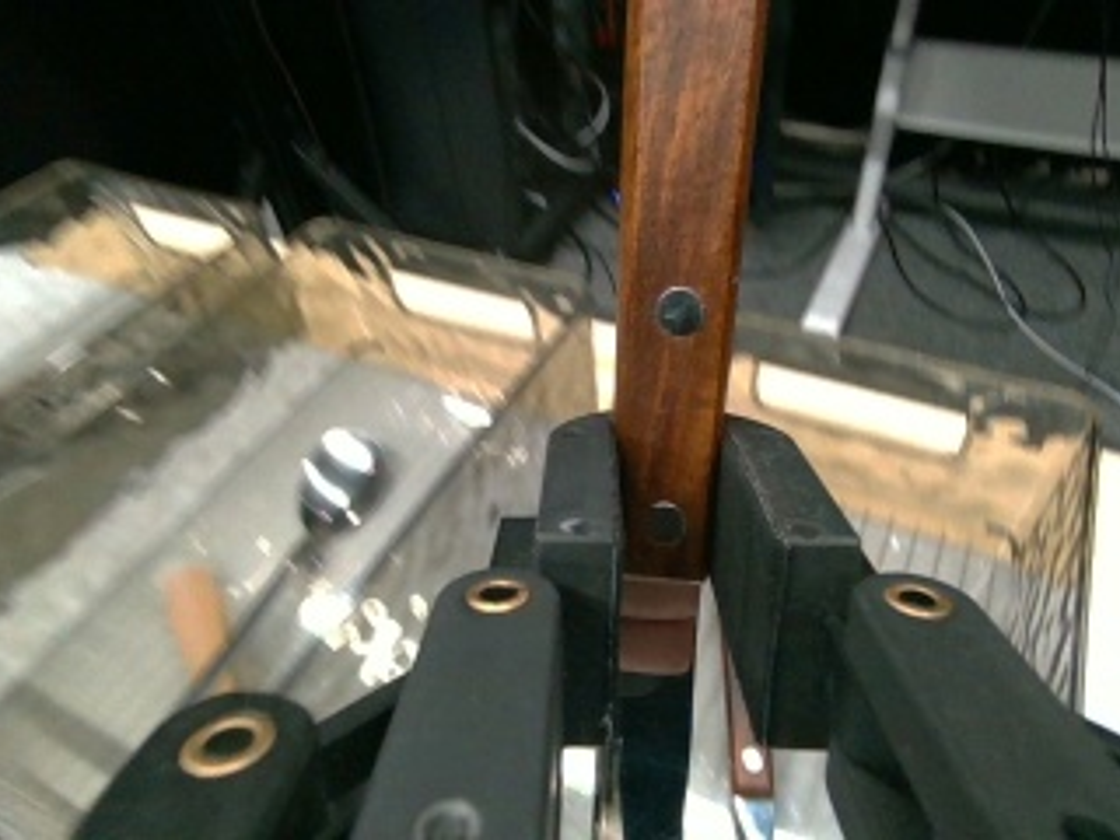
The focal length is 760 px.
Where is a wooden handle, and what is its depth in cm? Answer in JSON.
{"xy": [694, 64], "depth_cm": 7.3}
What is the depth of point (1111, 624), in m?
0.286
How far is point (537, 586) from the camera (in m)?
0.069
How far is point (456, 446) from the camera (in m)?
0.361
